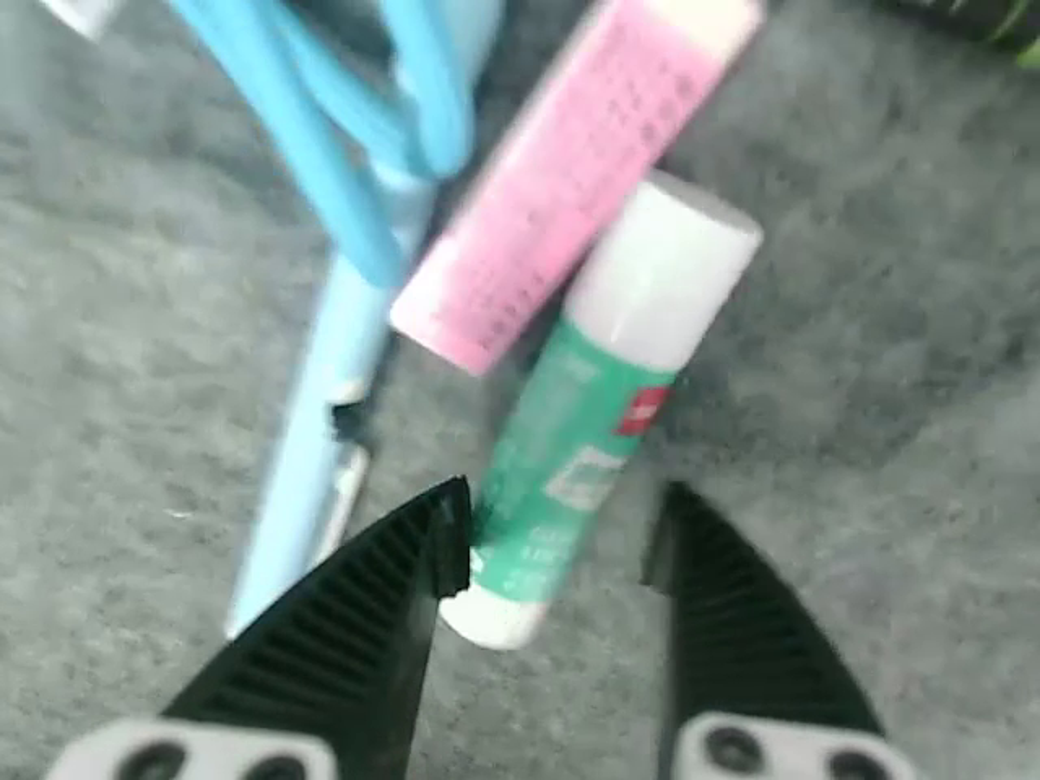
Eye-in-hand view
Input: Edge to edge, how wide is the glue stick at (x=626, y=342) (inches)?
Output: 0.9 inches
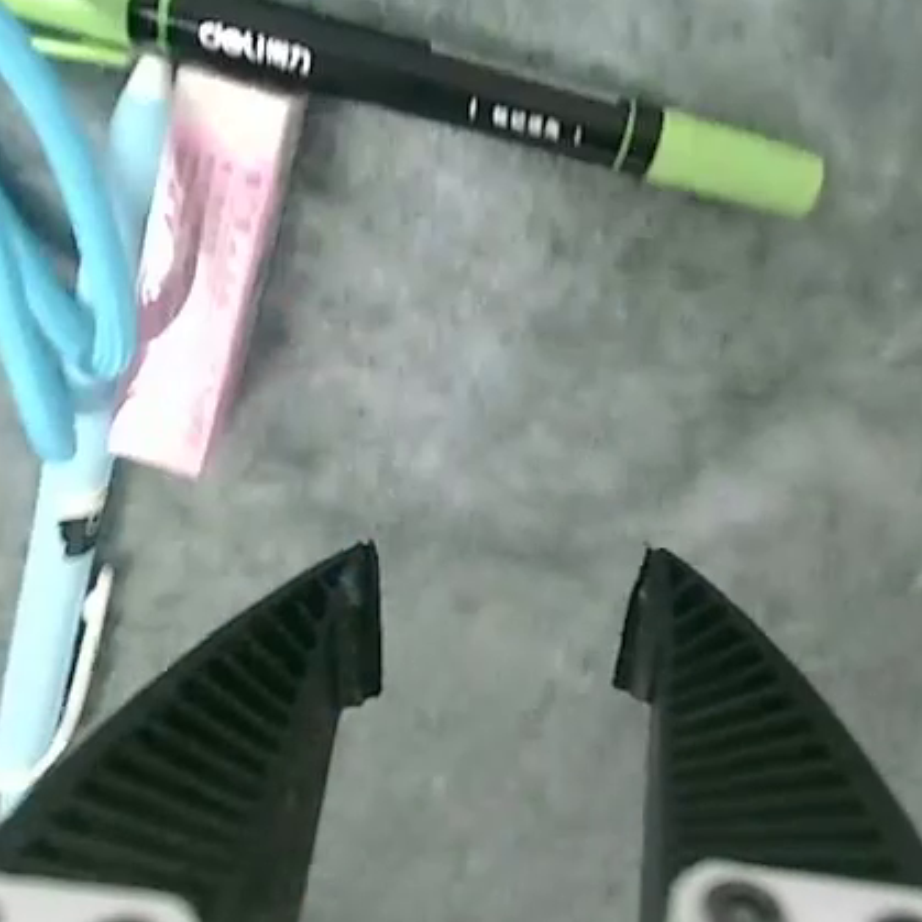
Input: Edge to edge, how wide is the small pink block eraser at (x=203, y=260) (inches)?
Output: 0.7 inches
